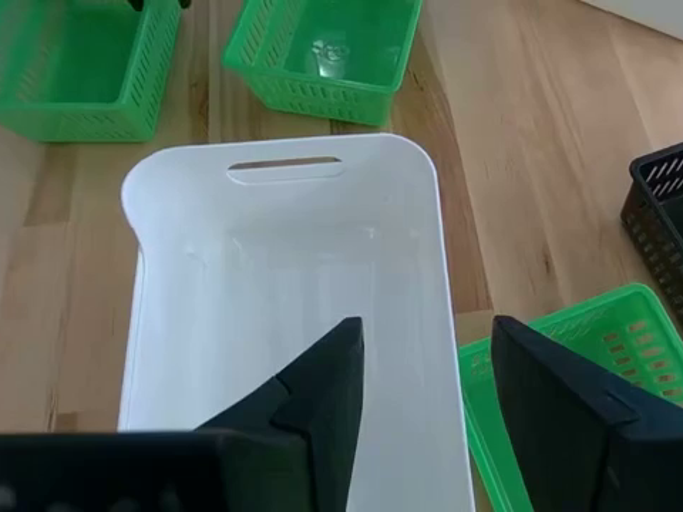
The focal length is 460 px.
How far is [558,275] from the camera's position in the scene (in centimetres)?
27.9

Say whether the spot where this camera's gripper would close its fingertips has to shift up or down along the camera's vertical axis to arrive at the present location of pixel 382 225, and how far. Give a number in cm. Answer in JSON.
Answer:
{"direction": "up", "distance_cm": 3.8}

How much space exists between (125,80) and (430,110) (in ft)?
0.665

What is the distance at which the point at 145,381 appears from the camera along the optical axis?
21.7 centimetres

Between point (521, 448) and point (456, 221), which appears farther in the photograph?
point (456, 221)

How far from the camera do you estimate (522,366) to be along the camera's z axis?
0.083m

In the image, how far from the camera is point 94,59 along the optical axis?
374mm

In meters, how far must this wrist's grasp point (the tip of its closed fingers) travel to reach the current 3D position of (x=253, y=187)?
0.179

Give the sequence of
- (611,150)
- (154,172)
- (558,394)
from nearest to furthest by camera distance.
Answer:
(558,394), (154,172), (611,150)

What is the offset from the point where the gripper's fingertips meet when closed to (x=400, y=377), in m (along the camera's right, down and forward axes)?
(0.013, 0.051, 0.156)

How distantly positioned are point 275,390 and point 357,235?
0.230 metres

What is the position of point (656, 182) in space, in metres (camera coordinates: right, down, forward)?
(0.194, -0.045, 0.264)

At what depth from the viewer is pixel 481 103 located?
12.90 inches

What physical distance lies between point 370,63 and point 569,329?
0.778 feet

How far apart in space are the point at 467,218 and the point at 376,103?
96 millimetres

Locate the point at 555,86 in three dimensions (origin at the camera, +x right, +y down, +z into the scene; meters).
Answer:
(0.159, -0.127, 0.326)

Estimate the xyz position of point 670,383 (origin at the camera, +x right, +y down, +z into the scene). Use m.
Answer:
(0.166, 0.064, 0.214)

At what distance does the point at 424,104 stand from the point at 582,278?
16.4 cm

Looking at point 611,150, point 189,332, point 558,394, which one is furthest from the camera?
point 611,150

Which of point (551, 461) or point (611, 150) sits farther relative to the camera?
point (611, 150)

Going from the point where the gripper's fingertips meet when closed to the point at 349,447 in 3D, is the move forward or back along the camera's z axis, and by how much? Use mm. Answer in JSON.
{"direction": "back", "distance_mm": 22}

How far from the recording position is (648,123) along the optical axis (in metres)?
0.308

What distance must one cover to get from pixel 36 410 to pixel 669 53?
0.497m

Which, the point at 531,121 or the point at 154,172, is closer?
the point at 154,172

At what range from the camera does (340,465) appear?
7.7 cm

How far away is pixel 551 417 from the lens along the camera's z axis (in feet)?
0.237

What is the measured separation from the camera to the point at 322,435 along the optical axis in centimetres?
6.3
